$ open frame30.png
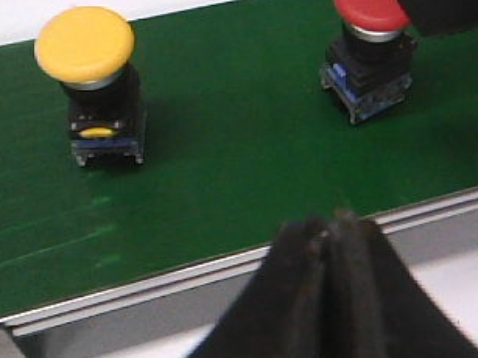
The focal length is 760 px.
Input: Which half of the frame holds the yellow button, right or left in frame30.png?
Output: left
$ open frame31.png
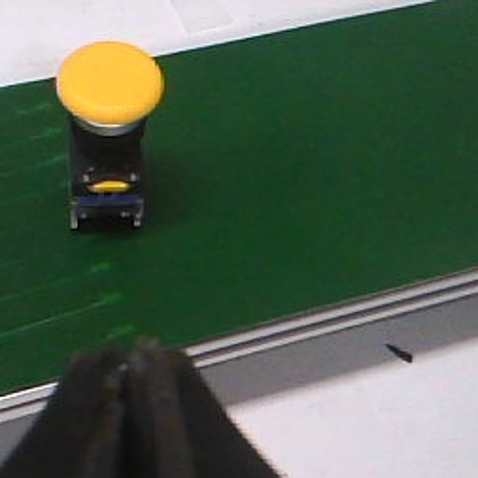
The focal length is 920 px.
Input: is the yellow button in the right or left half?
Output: left
